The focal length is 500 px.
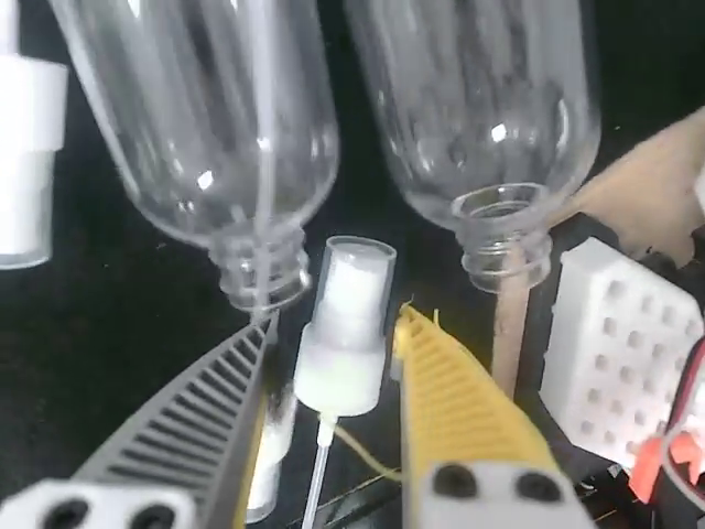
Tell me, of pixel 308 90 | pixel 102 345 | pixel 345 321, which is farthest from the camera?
pixel 102 345

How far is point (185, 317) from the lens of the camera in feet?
0.454

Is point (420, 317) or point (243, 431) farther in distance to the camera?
point (420, 317)

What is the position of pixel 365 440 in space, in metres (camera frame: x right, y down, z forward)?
(0.008, 0.056, 0.156)

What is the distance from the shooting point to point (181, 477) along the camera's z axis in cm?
8.1

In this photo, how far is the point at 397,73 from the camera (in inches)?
3.76

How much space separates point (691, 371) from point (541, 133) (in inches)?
3.19

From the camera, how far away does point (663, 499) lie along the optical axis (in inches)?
5.50

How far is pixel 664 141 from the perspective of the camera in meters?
0.132

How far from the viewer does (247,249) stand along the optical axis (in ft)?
0.314

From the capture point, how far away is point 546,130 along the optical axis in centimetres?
9.4

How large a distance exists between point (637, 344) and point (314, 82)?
0.106m

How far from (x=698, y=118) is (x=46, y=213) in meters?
0.163

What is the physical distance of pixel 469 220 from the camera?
10.3 cm

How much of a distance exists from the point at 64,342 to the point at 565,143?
134mm

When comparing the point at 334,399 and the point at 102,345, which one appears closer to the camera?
the point at 334,399

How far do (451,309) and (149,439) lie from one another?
87mm

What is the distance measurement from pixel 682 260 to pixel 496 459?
3.97 inches

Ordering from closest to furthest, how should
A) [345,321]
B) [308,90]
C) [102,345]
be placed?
[308,90] → [345,321] → [102,345]

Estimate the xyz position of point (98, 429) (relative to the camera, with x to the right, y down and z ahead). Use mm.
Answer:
(-71, 50, 148)

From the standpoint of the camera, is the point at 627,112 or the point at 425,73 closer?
the point at 425,73

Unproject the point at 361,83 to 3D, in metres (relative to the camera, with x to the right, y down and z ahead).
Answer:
(0.005, -0.043, 0.121)

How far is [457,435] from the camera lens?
0.091 m
